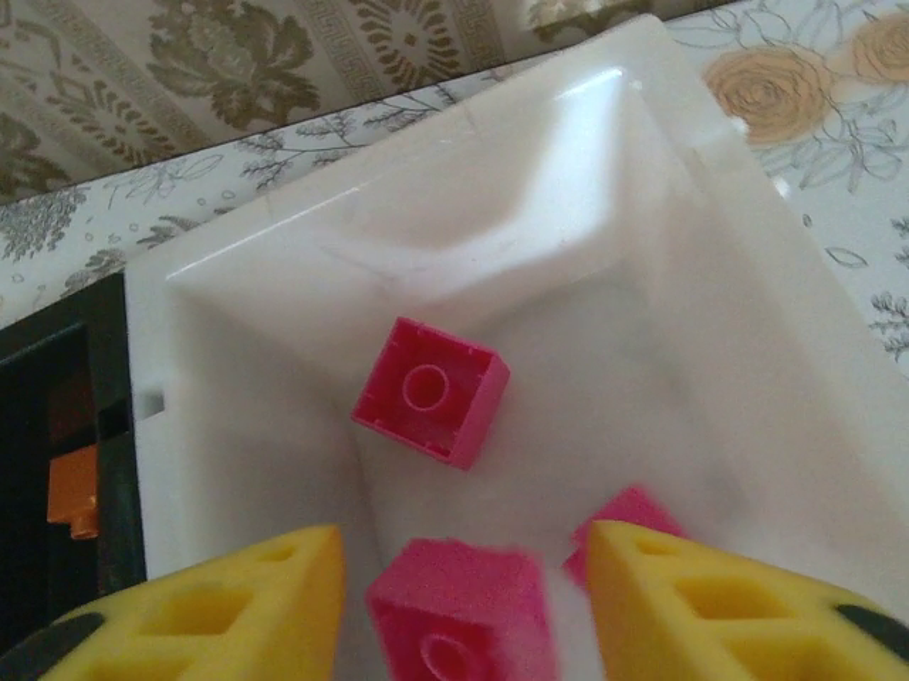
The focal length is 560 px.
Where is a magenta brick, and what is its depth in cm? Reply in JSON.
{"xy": [431, 396], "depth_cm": 15.2}
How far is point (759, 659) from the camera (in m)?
0.059
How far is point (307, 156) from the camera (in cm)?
22.4
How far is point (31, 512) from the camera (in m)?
0.192
